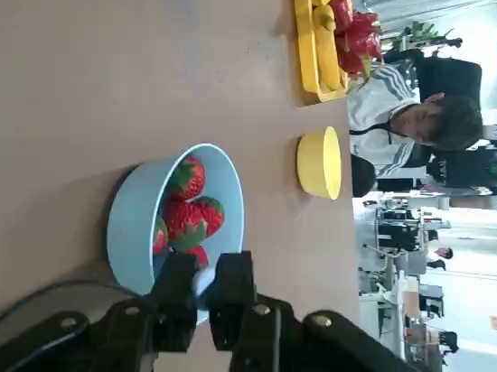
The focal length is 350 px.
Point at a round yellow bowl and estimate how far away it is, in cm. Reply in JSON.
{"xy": [317, 150], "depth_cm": 52.5}
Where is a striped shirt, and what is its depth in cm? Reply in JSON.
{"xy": [374, 103], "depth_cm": 131.7}
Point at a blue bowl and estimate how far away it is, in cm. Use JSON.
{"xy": [136, 202], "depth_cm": 20.0}
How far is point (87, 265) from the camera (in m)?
0.21
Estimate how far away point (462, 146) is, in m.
1.16
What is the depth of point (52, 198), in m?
0.19
